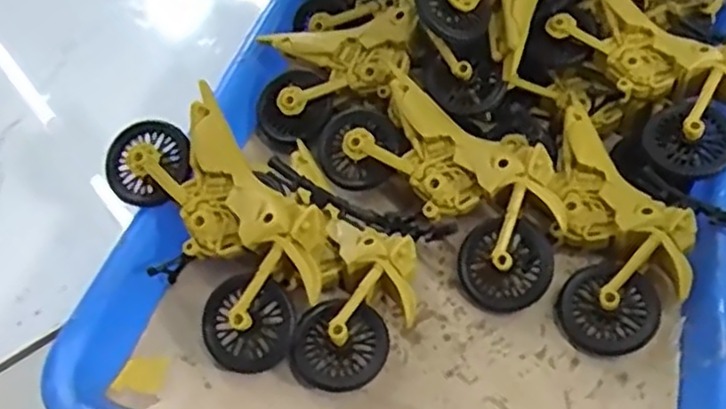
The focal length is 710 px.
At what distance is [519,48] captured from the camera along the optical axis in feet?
1.06

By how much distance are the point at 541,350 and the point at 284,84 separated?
0.581ft

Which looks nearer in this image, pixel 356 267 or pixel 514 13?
pixel 356 267

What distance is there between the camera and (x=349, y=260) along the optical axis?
0.29m

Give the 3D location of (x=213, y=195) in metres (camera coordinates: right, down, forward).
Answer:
(-0.061, -0.004, 0.289)

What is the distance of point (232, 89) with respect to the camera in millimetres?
356

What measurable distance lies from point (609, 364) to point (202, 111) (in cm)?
19.7

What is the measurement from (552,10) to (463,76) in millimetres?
62

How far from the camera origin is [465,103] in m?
0.34

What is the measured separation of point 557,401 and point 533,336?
0.03 m

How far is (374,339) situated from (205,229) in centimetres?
8.0

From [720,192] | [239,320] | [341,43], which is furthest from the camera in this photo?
[341,43]

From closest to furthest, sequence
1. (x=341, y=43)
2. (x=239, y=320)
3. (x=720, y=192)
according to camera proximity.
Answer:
(x=239, y=320)
(x=720, y=192)
(x=341, y=43)

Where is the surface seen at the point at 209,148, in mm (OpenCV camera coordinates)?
(-64, -23, 293)

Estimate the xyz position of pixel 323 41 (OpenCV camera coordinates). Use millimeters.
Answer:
(-20, -81, 349)

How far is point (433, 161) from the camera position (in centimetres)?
31.0

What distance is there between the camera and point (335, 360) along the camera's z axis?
0.913ft

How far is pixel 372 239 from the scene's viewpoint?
0.960 ft

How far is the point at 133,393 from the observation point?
0.905 ft

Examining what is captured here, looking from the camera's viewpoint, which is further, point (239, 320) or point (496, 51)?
point (496, 51)

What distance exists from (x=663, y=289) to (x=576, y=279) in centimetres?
3.7

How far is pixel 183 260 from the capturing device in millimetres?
292

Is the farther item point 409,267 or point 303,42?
point 303,42
